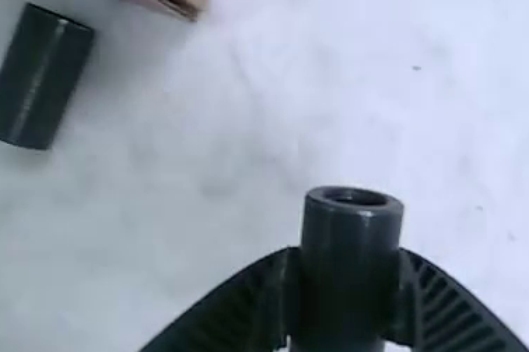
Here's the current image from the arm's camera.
When a scanner sweeps this picture from top to bottom, does it reach the loose sleeve at (35, 77) later than the held sleeve at (350, 310)?
Answer:
No
Compared with the left side of the image, does the right side show less or more of the loose sleeve at (35, 77)?
Answer:
Less
In a vertically flipped version of this photo, is the held sleeve at (350, 310) on the left or right?
Answer:
Right
Does a tool sliding straight from the loose sleeve at (35, 77) to the held sleeve at (350, 310) move toward the image's right edge?
Answer:
Yes
